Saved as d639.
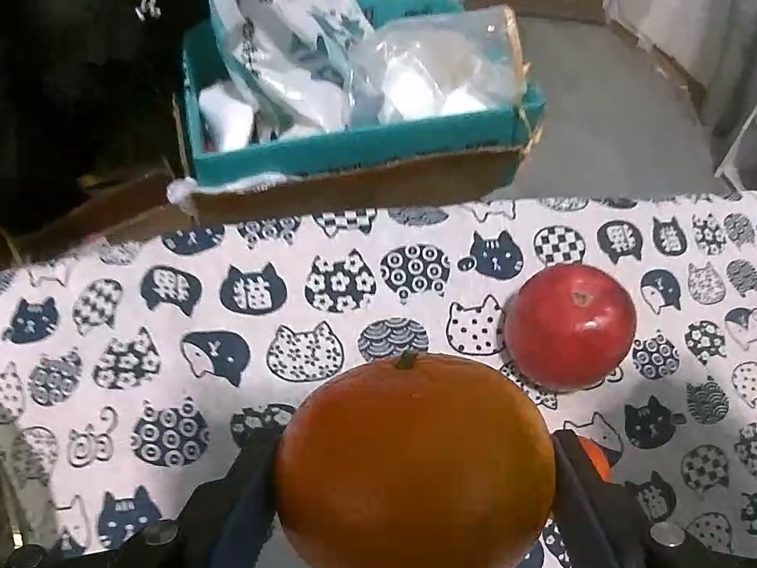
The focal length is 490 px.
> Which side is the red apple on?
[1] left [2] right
[2] right
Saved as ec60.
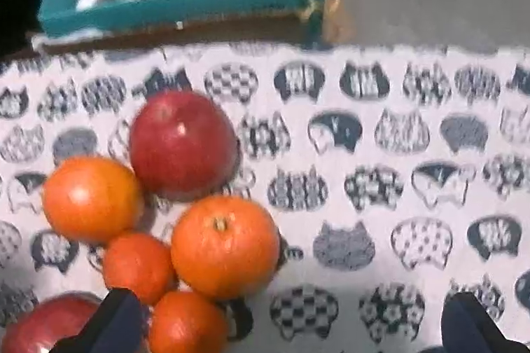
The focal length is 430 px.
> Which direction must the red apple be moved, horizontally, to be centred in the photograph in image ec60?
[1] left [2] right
[2] right
